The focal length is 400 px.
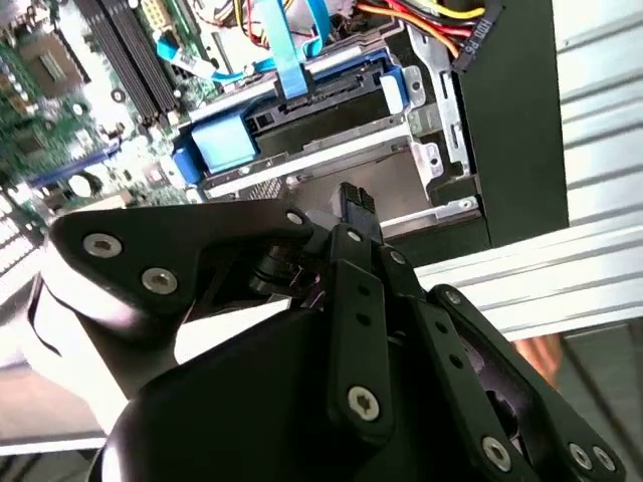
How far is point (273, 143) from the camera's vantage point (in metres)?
0.193

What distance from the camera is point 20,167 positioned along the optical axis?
1.206ft

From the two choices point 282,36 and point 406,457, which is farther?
point 282,36

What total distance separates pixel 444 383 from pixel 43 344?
77mm

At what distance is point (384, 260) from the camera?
123 mm

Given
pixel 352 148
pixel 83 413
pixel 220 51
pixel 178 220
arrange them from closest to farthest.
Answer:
pixel 178 220 → pixel 352 148 → pixel 220 51 → pixel 83 413

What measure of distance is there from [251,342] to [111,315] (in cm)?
2.5

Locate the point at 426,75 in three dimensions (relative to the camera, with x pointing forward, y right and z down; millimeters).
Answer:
(171, 46, -70)

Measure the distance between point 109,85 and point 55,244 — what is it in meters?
0.310

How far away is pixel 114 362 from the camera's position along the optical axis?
0.067 meters

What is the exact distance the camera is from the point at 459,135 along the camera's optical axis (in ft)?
0.555

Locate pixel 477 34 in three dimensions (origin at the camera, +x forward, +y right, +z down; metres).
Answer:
(0.132, 0.053, -0.069)

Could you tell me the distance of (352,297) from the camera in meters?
0.089

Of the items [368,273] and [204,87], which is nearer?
[368,273]

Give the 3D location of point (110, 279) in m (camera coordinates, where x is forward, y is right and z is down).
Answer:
(0.068, -0.036, 0.007)

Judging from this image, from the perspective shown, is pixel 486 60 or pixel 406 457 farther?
pixel 486 60

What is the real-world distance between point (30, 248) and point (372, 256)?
0.414 meters

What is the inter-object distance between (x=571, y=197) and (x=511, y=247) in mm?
69

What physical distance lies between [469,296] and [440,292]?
1.085 ft

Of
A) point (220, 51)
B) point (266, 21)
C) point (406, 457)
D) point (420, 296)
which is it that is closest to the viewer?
point (406, 457)

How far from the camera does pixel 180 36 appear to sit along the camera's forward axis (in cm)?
29.6

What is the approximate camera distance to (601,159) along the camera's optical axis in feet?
1.114

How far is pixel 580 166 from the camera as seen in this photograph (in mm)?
344
